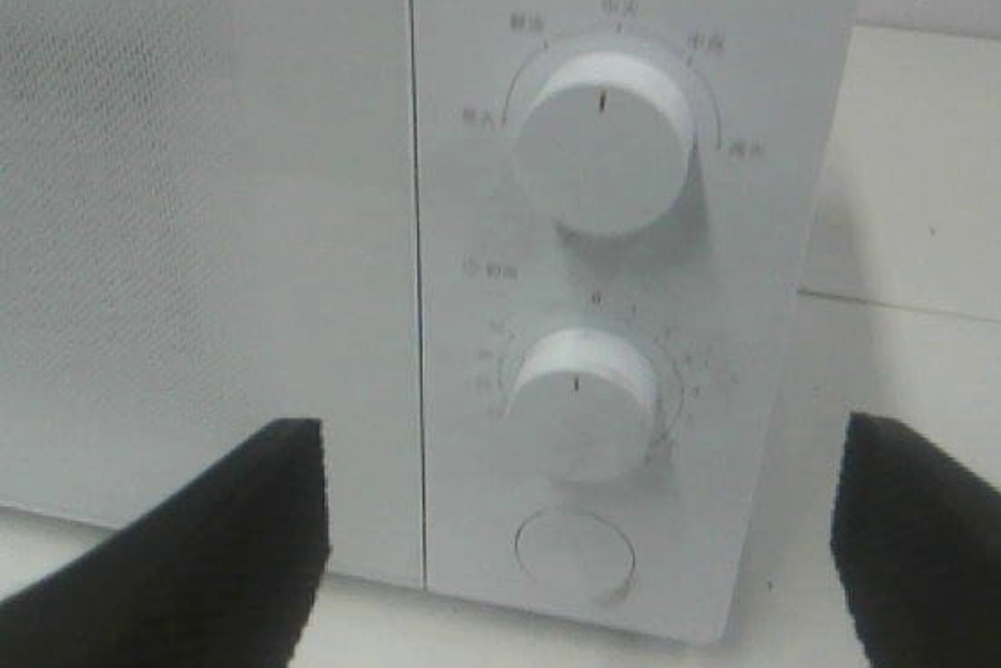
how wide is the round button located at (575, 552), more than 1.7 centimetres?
Yes
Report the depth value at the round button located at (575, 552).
0.270 metres
